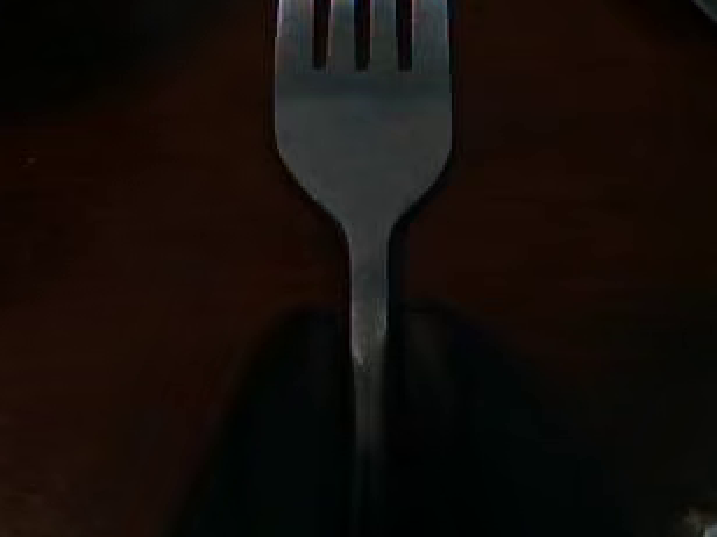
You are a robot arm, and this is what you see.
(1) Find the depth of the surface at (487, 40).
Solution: 12.4 cm
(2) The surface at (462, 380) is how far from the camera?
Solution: 8.5 cm
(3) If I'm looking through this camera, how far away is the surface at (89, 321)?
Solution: 11.5 cm
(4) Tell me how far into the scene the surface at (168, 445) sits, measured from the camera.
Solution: 11.3 cm
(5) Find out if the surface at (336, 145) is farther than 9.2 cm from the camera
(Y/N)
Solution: Y
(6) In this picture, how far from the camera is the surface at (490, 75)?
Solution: 12.2 cm
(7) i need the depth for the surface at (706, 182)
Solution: 11.9 cm
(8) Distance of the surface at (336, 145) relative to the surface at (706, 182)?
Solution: 4.5 cm
